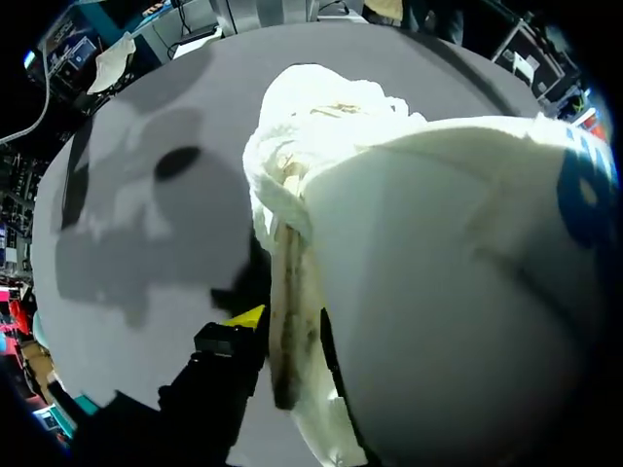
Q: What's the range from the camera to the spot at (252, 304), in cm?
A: 14.9 cm or so.
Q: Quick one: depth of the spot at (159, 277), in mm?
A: 152 mm.
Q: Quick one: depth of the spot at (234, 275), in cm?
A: The depth is 15.2 cm.
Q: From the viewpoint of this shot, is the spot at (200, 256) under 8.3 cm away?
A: No
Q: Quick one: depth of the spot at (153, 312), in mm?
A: Depth: 148 mm.
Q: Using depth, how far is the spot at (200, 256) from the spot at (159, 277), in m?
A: It comes to 0.052 m.
